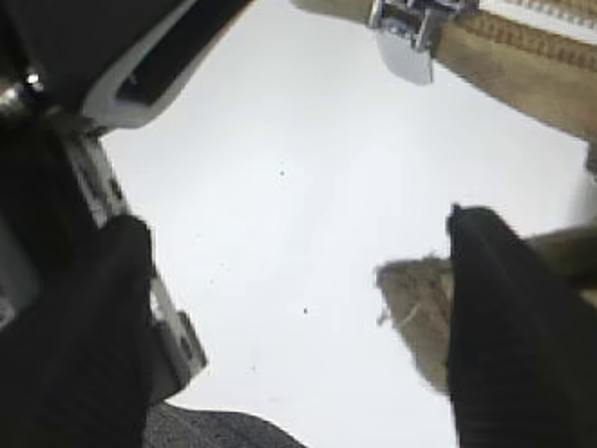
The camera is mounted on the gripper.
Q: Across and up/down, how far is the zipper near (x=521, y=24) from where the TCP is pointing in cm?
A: Right 3.2 cm, up 3.0 cm.
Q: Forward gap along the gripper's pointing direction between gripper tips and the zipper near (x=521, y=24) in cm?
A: 1.9 cm.
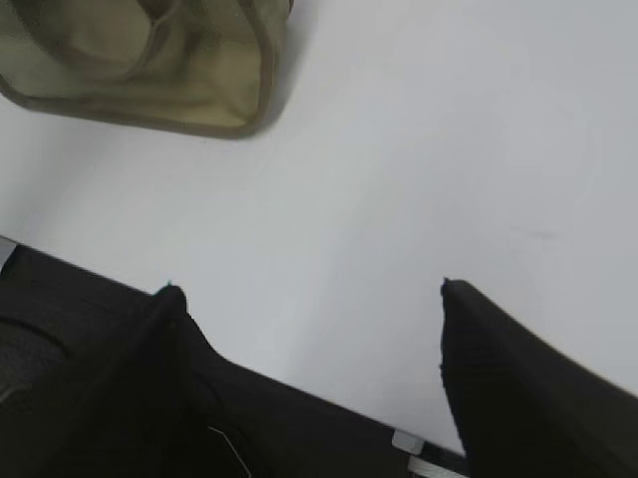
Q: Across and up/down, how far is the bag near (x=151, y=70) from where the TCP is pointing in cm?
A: Left 12.6 cm, up 2.1 cm.
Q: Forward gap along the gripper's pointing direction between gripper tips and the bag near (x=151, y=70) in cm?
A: 31.0 cm.
